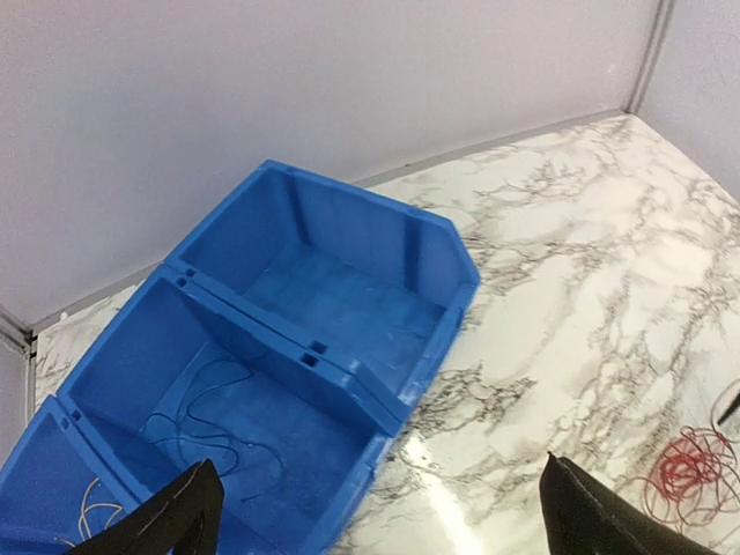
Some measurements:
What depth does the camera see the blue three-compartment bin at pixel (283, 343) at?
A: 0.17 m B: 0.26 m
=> B
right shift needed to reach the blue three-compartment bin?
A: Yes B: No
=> B
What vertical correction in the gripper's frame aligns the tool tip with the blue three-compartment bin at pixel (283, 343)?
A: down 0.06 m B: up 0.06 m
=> A
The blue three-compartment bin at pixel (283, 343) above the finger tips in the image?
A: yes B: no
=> A
